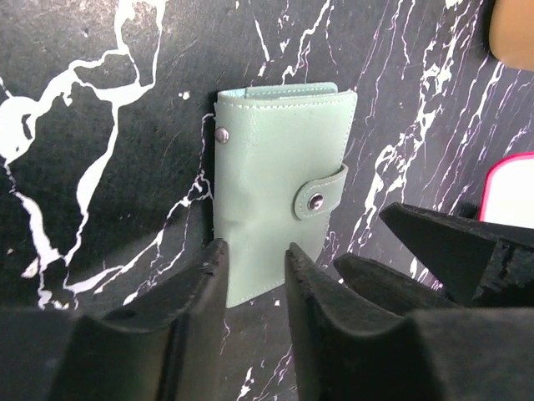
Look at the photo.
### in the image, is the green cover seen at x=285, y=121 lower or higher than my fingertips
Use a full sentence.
In the image, the green cover seen at x=285, y=121 appears higher than the fingertips.

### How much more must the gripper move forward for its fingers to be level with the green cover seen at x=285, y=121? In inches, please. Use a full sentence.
The green cover seen at x=285, y=121 lies ahead of the gripper tips, along the gripper axis, by 1.5 inches.

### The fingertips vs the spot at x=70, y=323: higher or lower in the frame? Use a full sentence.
The fingertips are higher in the frame.

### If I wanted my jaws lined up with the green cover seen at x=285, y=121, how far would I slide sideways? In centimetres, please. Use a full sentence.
With respect to the gripper tips, the lateral displacement of the green cover seen at x=285, y=121 is 1.3 centimetres right.

